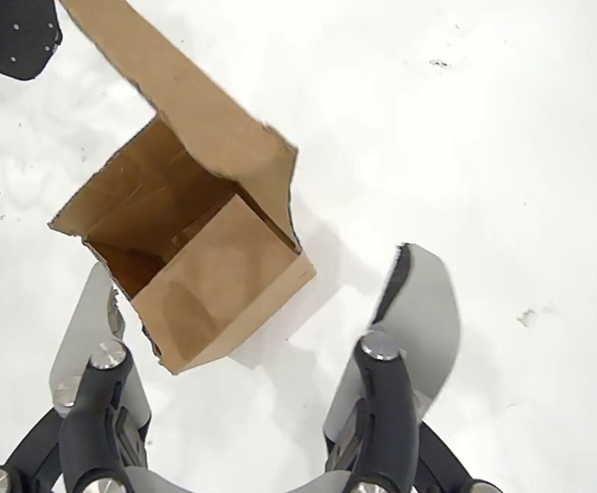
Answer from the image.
camera to point (236, 321) longer than camera to point (491, 283)? True or false?
=> false
Which lies at the greater depth: point (227, 276) or point (470, 344)?
=> point (470, 344)
What is the distance between point (236, 321) and point (227, 276), measured point to point? Round it.
=> 2 cm
Would point (312, 399) be more than 30 cm from the camera in this shot? True or false?
=> false
What's the as-the-crow-flies distance from point (491, 283) to point (382, 206)? Round it.
=> 8 cm
For this image, determine the depth of point (382, 206). Round it.
=> 24 cm
Depth estimate for point (216, 442), please. Round it.
=> 22 cm
Say how far point (216, 442) is from point (312, 399). Round it.
=> 7 cm
